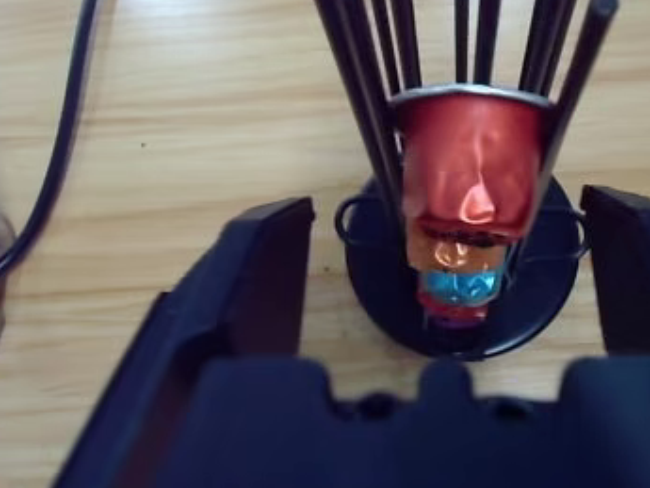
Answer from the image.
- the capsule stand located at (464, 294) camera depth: 6.3 inches
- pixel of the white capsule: No white capsule visible
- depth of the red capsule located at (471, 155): 3.8 inches
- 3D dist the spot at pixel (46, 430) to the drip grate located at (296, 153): Not in this picture
